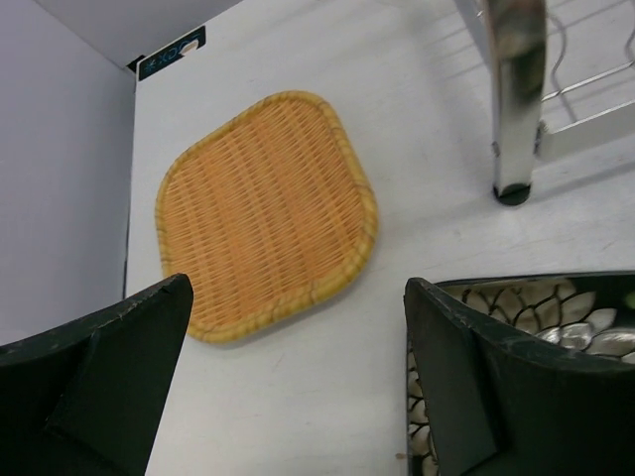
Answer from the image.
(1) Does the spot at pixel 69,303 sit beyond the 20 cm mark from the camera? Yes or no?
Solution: yes
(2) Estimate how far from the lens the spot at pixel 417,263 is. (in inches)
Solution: 11.0
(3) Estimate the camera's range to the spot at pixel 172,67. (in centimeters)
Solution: 48.3
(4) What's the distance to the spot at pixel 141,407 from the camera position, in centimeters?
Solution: 10.8
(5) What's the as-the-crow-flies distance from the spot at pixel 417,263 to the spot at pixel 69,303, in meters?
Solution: 0.344
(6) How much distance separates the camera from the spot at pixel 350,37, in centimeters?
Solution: 37.2
